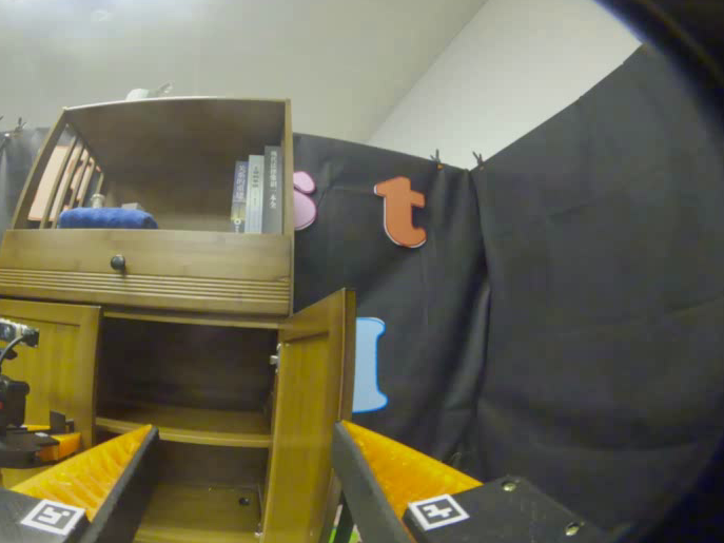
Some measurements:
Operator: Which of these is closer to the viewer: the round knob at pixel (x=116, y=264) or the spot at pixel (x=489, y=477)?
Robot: the round knob at pixel (x=116, y=264)
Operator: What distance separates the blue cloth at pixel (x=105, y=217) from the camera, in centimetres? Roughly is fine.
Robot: 45 cm
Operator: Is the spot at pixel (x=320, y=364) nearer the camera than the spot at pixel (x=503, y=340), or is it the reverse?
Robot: the spot at pixel (x=320, y=364)
